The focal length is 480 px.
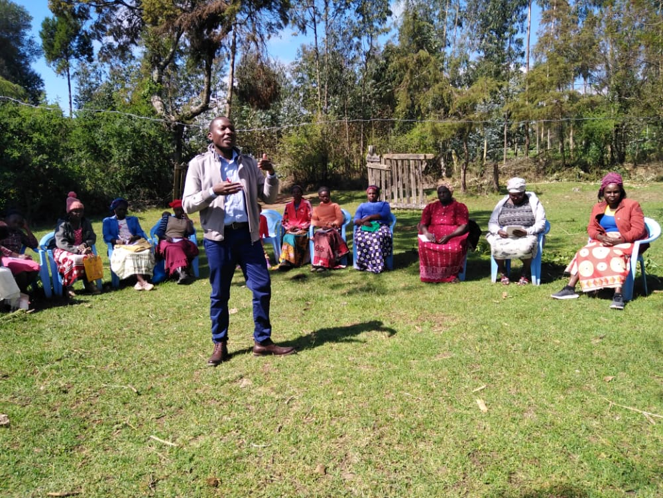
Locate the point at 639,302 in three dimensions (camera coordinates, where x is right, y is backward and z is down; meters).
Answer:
(3.35, -5.20, 0.58)

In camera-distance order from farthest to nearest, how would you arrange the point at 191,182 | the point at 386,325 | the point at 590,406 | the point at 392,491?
the point at 386,325 > the point at 191,182 > the point at 590,406 > the point at 392,491

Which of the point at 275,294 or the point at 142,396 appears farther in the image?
the point at 275,294

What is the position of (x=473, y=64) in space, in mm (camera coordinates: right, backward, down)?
(8907, -29922, -11523)

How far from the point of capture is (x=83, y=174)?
1543 centimetres

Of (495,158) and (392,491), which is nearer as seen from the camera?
(392,491)

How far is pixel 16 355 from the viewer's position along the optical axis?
173 inches

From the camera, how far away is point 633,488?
246 cm

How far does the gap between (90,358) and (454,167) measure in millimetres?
19745

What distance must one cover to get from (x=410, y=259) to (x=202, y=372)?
4.70m

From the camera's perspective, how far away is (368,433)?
3.04 m

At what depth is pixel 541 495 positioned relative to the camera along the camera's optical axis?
2.45 m

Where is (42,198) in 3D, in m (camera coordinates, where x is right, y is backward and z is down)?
(-8.65, -14.32, -1.52)

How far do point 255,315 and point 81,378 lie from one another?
1.50 metres

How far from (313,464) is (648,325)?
3.61 metres

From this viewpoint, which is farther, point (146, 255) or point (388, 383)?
point (146, 255)

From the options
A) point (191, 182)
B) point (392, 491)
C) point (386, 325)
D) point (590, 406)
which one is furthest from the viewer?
point (386, 325)

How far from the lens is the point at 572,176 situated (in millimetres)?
19391

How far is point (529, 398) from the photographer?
3.35 meters

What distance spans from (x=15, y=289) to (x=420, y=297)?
4.73m

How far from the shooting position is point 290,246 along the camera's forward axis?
7.73 metres

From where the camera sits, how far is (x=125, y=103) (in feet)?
58.9

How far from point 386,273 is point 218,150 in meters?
3.89
